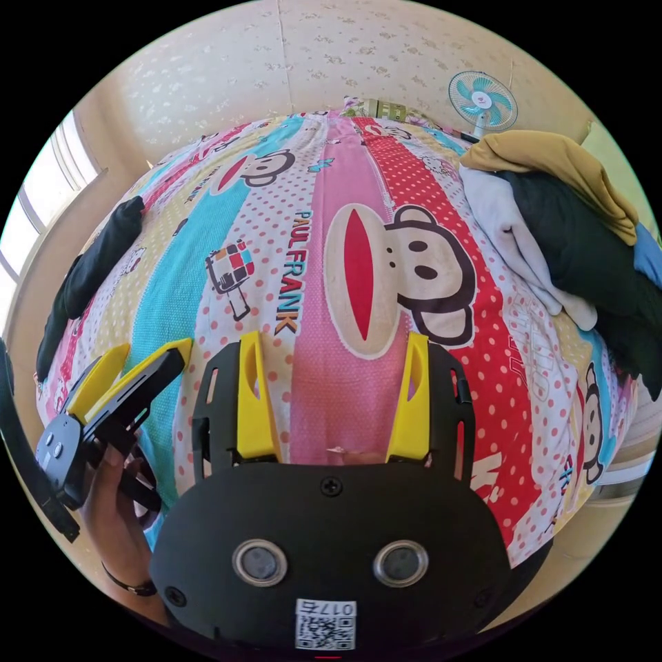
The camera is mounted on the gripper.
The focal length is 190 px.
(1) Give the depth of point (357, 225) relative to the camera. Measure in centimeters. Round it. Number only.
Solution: 23
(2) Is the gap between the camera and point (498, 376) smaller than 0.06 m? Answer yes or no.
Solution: no
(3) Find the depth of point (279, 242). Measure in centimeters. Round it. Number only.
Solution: 23
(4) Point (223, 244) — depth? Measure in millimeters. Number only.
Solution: 233
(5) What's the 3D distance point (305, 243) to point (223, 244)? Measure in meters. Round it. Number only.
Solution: 0.12
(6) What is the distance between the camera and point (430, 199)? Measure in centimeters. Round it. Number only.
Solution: 26
